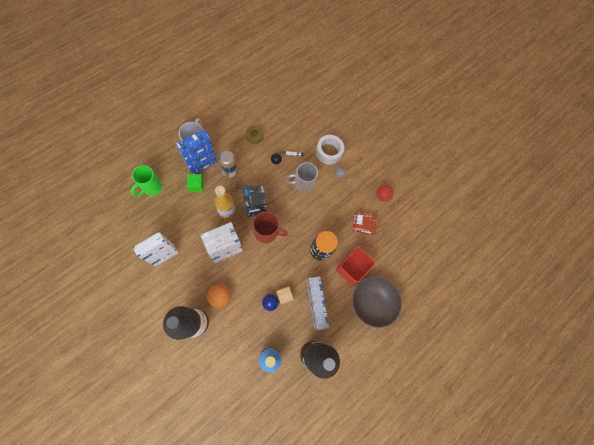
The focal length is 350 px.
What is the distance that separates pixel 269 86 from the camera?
4.812ft

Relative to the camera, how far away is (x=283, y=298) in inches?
46.45

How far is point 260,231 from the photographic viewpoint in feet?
4.21

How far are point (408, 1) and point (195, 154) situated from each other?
129.3 cm

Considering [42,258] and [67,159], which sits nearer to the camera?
[42,258]

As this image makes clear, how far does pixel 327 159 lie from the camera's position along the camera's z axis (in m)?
1.35

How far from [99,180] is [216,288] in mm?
609

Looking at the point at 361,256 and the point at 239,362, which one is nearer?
the point at 239,362

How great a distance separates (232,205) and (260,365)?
1.705 feet

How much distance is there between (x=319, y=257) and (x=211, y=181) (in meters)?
0.50

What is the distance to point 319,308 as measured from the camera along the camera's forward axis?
3.752 ft

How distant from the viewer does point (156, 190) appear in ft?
4.15

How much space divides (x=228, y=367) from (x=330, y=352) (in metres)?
0.40

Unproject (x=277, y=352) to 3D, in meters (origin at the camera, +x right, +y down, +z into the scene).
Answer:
(-0.061, 0.402, 1.077)

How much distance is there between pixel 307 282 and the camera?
123.6 cm

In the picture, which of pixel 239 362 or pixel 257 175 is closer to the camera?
pixel 239 362

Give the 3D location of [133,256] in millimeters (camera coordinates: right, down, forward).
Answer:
(-572, 118, 1221)

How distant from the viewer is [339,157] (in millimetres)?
1363

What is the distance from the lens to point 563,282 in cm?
133.7

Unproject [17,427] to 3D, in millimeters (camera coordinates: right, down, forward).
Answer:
(-840, 617, 1049)

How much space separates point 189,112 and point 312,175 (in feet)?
1.83
